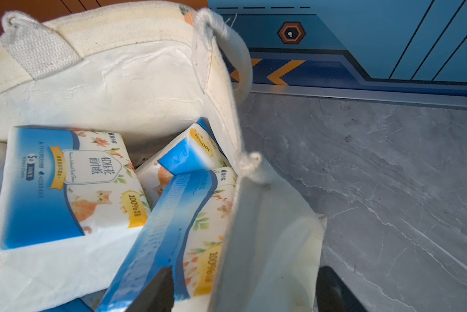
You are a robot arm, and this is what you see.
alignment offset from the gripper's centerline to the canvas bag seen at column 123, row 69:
107mm to the left and 53mm up
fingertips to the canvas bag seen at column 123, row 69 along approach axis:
144mm
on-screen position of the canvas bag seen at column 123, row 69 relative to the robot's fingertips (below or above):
above
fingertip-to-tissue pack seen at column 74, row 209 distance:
141mm
